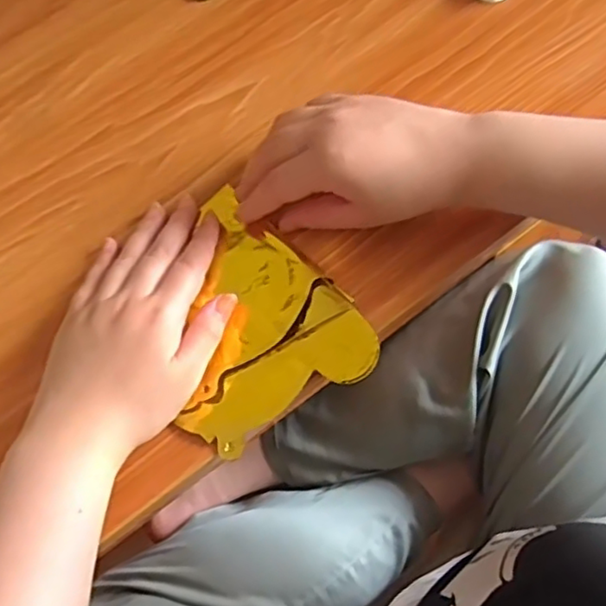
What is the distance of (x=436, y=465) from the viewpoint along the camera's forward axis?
610 millimetres

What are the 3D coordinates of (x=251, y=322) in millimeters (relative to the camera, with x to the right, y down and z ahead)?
(-33, 13, 418)

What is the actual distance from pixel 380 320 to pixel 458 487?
254 millimetres

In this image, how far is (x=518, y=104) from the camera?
0.458 metres

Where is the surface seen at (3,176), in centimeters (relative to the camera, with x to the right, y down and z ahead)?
(-20.7, -8.7, 46.8)

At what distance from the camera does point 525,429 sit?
0.550 m

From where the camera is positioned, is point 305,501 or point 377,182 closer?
point 377,182

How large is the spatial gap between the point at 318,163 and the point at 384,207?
0.151ft

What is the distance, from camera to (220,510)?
2.078 ft

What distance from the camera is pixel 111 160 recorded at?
462 mm

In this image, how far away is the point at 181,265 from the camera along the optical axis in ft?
1.346

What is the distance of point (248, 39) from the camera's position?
1.583ft

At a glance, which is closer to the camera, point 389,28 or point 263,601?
point 389,28

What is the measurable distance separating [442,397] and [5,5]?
0.462 meters

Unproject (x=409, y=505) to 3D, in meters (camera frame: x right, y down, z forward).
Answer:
(0.102, 0.193, 0.601)

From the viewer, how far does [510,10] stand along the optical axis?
0.471 m

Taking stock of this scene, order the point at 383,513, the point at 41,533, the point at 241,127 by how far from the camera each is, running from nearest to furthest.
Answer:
the point at 41,533
the point at 241,127
the point at 383,513

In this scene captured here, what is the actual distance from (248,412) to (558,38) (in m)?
0.349

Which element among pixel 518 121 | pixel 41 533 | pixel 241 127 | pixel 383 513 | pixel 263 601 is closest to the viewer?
pixel 41 533

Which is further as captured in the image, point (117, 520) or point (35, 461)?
point (117, 520)

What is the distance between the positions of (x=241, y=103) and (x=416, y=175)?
0.163 m

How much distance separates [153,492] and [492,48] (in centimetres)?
38.4

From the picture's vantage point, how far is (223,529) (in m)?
0.572
